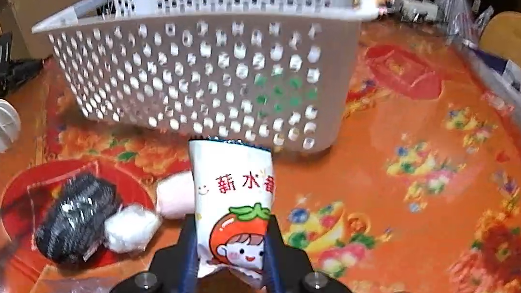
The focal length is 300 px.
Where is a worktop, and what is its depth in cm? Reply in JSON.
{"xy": [449, 225], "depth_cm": 16.9}
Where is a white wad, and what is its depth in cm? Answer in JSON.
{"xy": [131, 233], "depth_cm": 17.1}
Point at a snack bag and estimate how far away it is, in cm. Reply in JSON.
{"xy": [233, 201], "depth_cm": 11.9}
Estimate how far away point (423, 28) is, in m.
0.482
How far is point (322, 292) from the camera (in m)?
0.069
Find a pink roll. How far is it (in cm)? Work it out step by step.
Position in the image: (175, 198)
Edge pixels: (175, 173), (175, 219)
Apparent size = 219 − 173 = 46 px
Actual size ≈ 3.1 cm
Distance from the camera = focal length × actual size / apparent size = 300 × 3.1 / 46 = 20.2 cm
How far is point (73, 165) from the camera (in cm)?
26.2
